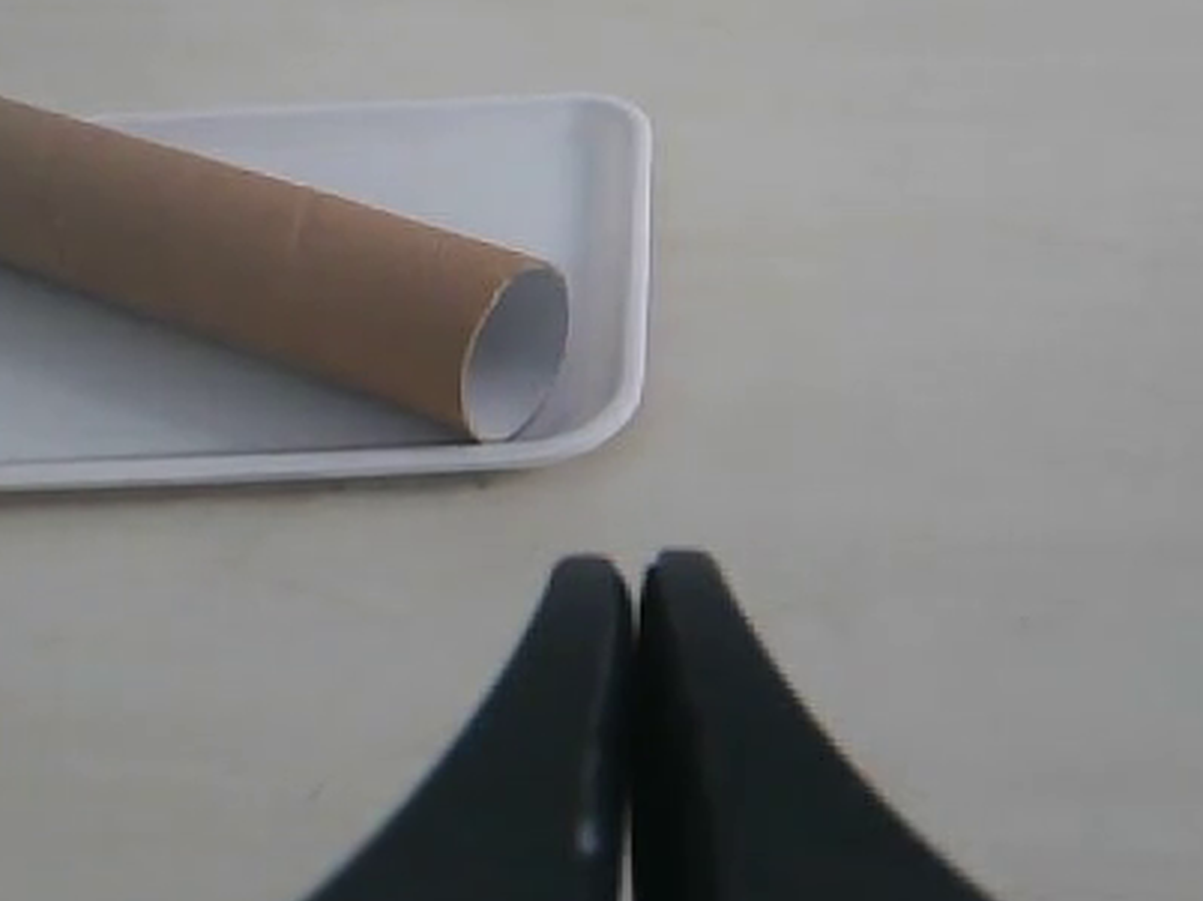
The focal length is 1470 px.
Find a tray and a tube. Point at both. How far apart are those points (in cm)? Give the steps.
Tray: pixel (139, 408), depth ≈ 42.7 cm
Tube: pixel (201, 249), depth ≈ 41.3 cm
Gap across the image ≈ 5.1 cm
Depth gap = 42.7 − 41.3 = 1.4 cm
Distance = √(gap across the image² + depth gap²) = √(5.1² + 1.4²) = 5.3 cm
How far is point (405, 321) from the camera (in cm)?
37.7
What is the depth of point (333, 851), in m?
0.305
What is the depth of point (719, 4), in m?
0.627
